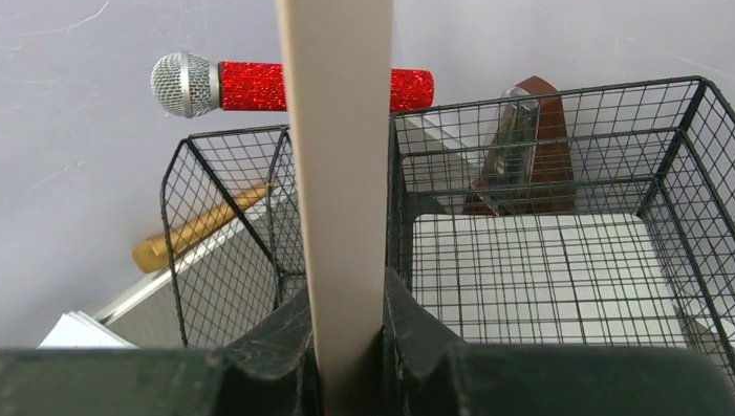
how far between point <653, 115> and the tan board at <338, 128>
Report lengths in millimeters. Digits only.
397
how far between point <8, 325> and point <549, 176>
Report lengths in millimeters. Digits only.
707
how far between point <525, 111> and point <549, 232>
Report lengths in millimeters. Digits only.
117
how far between point <629, 59> and point <123, 212>
Report lengths in millimeters. Digits only.
604
Point <123, 212> or the tan board at <338, 128>: which one is nearer the camera?
tan board at <338, 128>
distance from camera to point <629, 59>? Report lengths in millimeters. Digits only.
375
Report the depth value at point <8, 325>. Report lengths in millimeters. Digits only.
596
